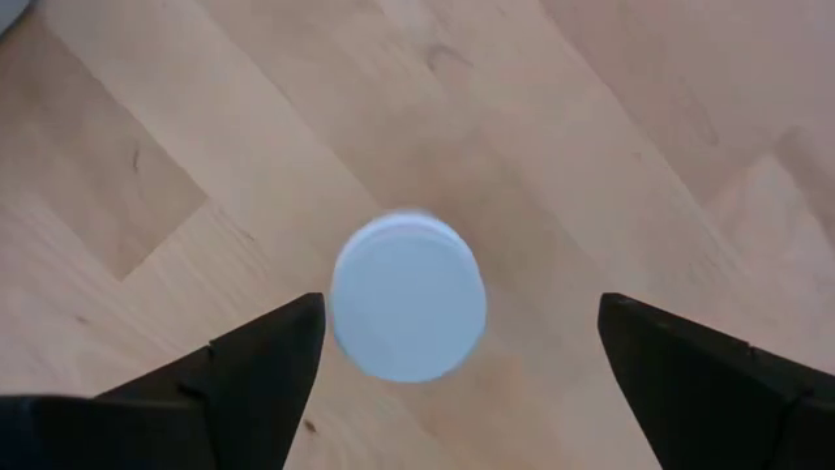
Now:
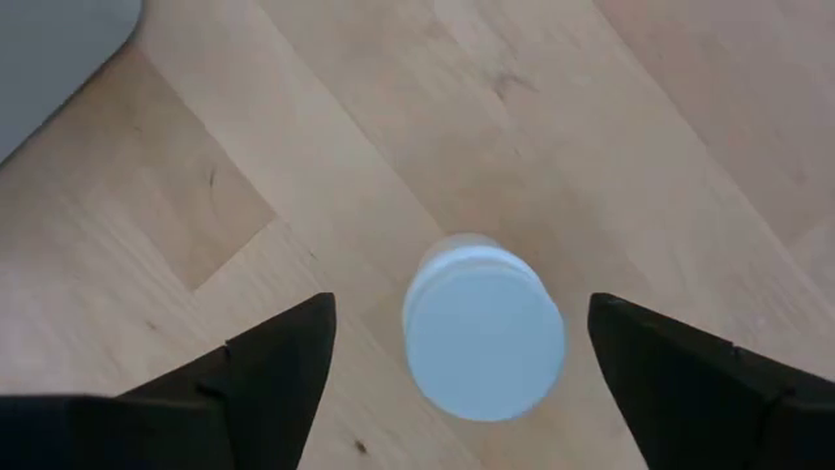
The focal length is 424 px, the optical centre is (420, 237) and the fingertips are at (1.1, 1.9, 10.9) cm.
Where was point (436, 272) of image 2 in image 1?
[363, 239]
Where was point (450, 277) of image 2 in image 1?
[376, 244]
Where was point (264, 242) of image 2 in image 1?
[196, 226]
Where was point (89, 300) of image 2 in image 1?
[9, 298]
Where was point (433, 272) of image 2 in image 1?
[360, 240]
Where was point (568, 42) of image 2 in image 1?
[498, 15]
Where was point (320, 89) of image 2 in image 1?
[246, 65]
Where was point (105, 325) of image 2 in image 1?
[26, 323]
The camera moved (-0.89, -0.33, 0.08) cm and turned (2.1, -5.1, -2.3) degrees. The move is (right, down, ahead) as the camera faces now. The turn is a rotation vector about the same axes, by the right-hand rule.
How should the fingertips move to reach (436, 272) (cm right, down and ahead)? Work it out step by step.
Same point in image 1: (363, 239)
Lens distortion: small
Corrected for the turn = (363, 239) rotated by (-2.1, 5.1, 2.3) degrees = (401, 253)
Parallax in x = 401 - 436 = -35 px
Pixels from centre = 401 - 420 = -19 px
Depth = (focal length * move right - pixels from centre * move ahead) / parallax = (424 * (-0.89) - (-19) * 0.08) / (-35) = (-377.36 - (-1.52)) / (-35) = -375.84 / (-35) = 10.7 cm
Right of the camera = (x - centre x) * depth / focal length = (436 - 420) * 10.7 / 424 = 0.4 cm
Down from the camera = (y - centre y) * depth / focal length = (272 - 237) * 10.7 / 424 = 0.9 cm
Offset = (right, down, depth) - fingertips = (0.4, 0.9, 10.7) - (1.1, 1.9, 10.9) = (-0.7, -1.0, -0.2) cm
Would closing now pinch that exact spot? yes
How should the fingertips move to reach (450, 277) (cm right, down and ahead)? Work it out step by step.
Same point in image 1: (376, 244)
Lens distortion: small
Corrected for the turn = (376, 244) rotated by (-2.1, 5.1, 2.3) degrees = (413, 258)
Parallax in x = 413 - 450 = -37 px
Pixels from centre = 413 - 420 = -7 px
Depth = (focal length * move right - pixels from centre * move ahead) / parallax = (424 * (-0.89) - (-7) * 0.08) / (-37) = (-377.36 - (-0.56)) / (-37) = -376.8 / (-37) = 10.2 cm
Right of the camera = (x - centre x) * depth / focal length = (450 - 420) * 10.2 / 424 = 0.7 cm
Down from the camera = (y - centre y) * depth / focal length = (277 - 237) * 10.2 / 424 = 1.0 cm
Offset = (right, down, depth) - fingertips = (0.7, 1.0, 10.2) - (1.1, 1.9, 10.9) = (-0.4, -0.9, -0.7) cm
Would closing now pinch that exact spot? maybe
